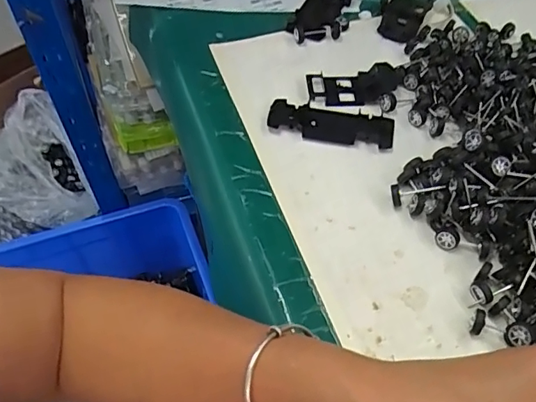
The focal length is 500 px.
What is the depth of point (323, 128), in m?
0.505
